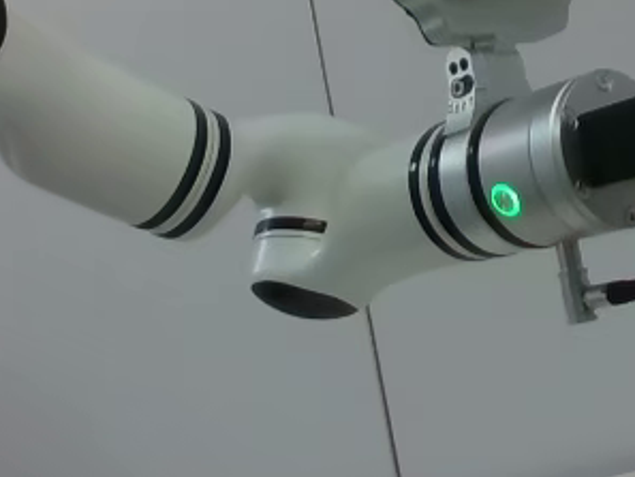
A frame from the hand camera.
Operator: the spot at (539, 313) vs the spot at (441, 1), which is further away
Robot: the spot at (539, 313)
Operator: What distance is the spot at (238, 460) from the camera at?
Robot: approx. 87.9 centimeters
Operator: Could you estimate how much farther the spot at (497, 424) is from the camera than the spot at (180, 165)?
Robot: approx. 37.2 centimeters
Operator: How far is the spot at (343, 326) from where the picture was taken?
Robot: approx. 88.2 centimeters
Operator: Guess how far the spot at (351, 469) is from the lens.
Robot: approx. 88.6 centimeters
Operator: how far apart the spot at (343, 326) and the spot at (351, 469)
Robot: approx. 9.8 centimeters
